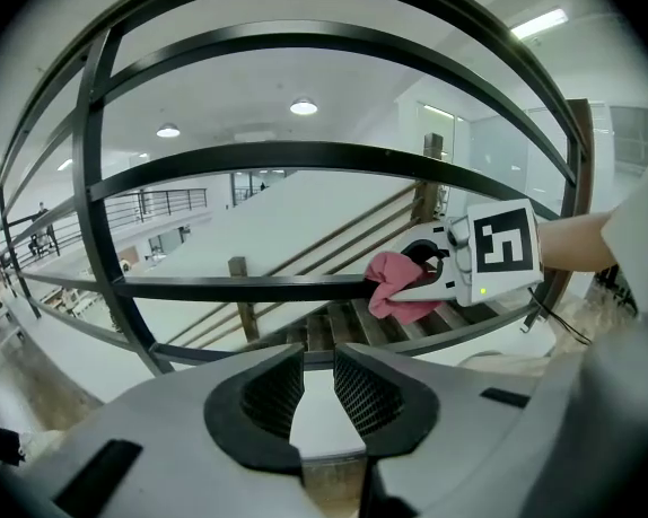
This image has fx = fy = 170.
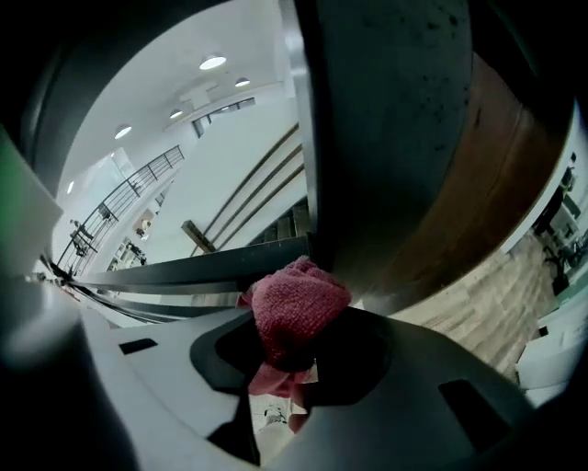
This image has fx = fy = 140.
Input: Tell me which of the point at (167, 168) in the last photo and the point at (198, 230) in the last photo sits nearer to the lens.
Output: the point at (198, 230) in the last photo
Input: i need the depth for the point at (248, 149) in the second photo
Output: 1.32 meters
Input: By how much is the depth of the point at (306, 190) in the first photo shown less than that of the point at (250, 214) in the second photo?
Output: 0.30 meters
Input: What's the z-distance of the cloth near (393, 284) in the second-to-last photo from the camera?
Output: 0.21 meters
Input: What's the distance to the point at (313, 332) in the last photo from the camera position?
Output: 0.06 meters
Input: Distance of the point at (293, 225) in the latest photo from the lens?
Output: 1.75 meters
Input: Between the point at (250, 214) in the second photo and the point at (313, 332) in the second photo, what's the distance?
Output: 1.97 meters
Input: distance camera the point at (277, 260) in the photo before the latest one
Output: 1.83 meters
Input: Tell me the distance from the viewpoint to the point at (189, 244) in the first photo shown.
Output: 1.68 meters
